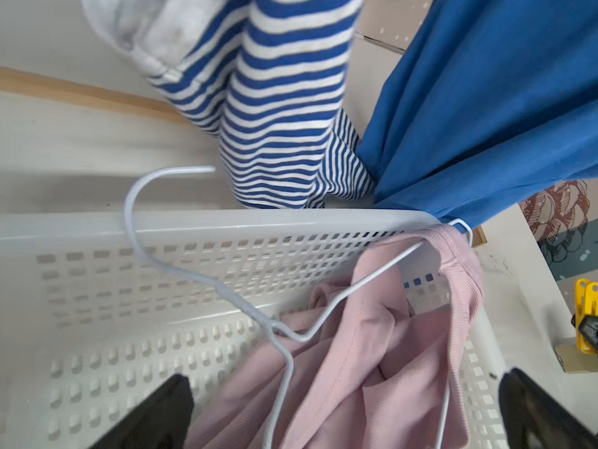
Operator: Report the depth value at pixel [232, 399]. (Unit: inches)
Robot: Somewhere near 9.1 inches.
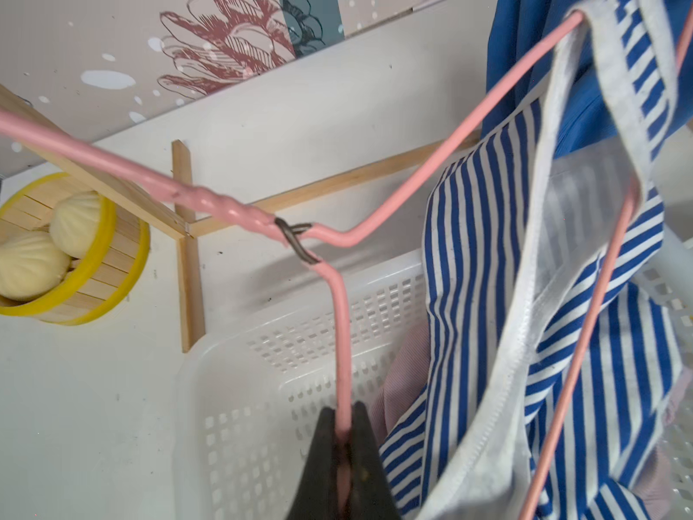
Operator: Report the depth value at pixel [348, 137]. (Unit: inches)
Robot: Somewhere near 15.3 inches.
